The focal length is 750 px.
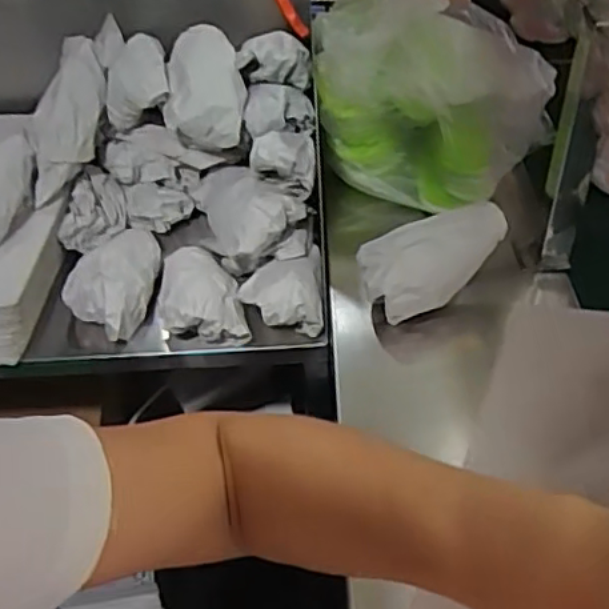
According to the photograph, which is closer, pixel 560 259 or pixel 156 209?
pixel 560 259

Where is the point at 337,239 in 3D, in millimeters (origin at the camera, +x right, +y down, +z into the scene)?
(40, -78, 894)

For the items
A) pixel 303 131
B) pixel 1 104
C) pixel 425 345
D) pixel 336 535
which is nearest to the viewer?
pixel 336 535

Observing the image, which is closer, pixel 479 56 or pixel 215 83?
pixel 479 56

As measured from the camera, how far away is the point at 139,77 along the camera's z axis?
88.0 cm

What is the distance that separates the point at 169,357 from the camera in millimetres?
762

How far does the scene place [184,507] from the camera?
37.4cm

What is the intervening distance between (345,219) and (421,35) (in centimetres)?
23.1

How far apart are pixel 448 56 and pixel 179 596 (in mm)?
925

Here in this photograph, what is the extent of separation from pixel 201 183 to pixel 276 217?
0.601 feet

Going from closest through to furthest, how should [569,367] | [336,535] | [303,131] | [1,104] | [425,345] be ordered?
[336,535] < [569,367] < [425,345] < [303,131] < [1,104]

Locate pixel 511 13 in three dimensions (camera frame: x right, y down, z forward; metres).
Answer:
(0.318, -0.447, 1.130)

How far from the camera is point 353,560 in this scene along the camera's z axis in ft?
1.11

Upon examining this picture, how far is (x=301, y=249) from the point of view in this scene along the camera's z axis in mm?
776

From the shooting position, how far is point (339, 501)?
326 mm

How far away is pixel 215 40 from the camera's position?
34.47 inches

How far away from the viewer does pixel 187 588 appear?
1.21m

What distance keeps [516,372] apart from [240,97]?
51.6 centimetres

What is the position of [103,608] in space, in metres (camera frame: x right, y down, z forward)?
(-0.301, 0.454, 1.145)

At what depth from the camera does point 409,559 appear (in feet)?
0.97

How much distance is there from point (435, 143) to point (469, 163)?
44 millimetres

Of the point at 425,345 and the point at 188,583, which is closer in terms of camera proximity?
the point at 425,345

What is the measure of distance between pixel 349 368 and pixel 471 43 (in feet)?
1.14
